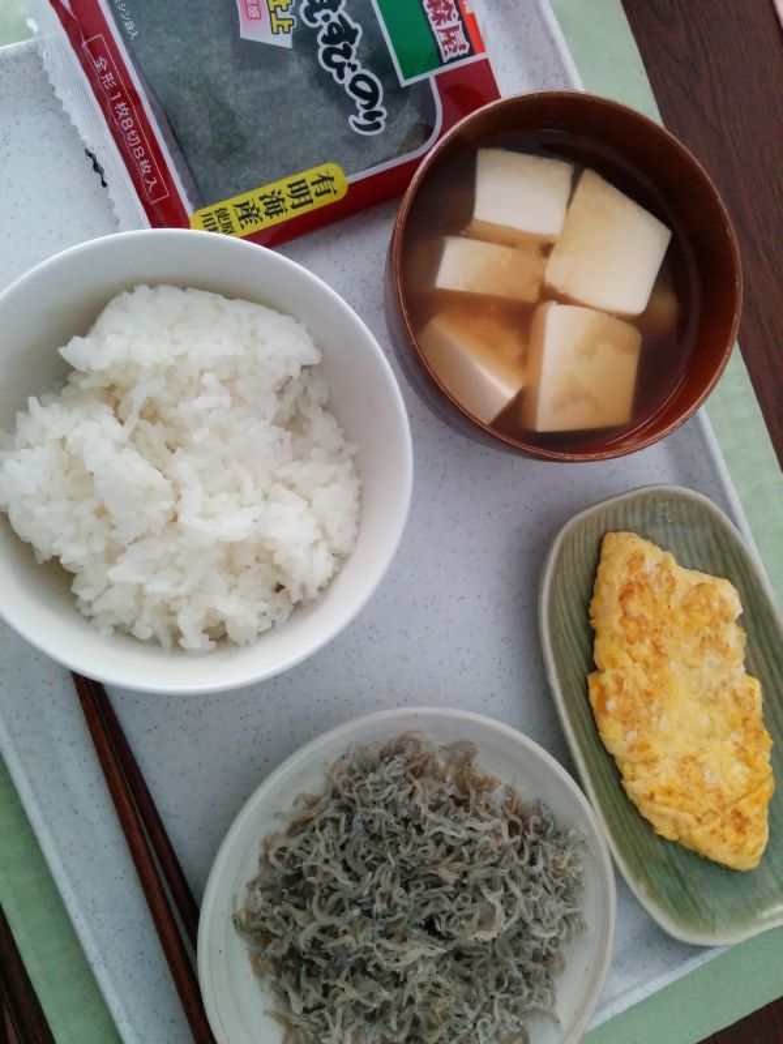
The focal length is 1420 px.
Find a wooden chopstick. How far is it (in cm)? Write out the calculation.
Pixel: (148, 814)
Edges: (88, 679), (195, 948)
Size in the image = √((195 - 88)² + (948 - 679)²) = 289 px
Real size ≈ 8.9 cm
Distance = focal length × real size / size in the image = 1420 × 8.9 / 289 = 43.7 cm
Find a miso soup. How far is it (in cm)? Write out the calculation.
Pixel: (550, 290)
Edges: (474, 149), (625, 433)
Size in the image = √((625 - 474)² + (433 - 149)²) = 322 px
Real size ≈ 10.3 cm
Distance = focal length × real size / size in the image = 1420 × 10.3 / 322 = 45.4 cm
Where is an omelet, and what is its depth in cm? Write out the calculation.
Pixel: (679, 700)
Edges: (627, 533), (736, 869)
Size in the image = √((736 - 627)² + (869 - 533)²) = 353 px
Real size ≈ 11.8 cm
Distance = focal length × real size / size in the image = 1420 × 11.8 / 353 = 47.5 cm
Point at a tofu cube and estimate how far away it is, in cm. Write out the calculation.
Pixel: (607, 249)
Edges: (597, 174), (614, 311)
Size in the image = √((614 - 597)² + (311 - 174)²) = 138 px
Real size ≈ 4.5 cm
Distance = focal length × real size / size in the image = 1420 × 4.5 / 138 = 46.3 cm
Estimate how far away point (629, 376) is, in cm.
46.3
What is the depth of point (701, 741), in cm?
47.6
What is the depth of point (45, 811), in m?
0.44
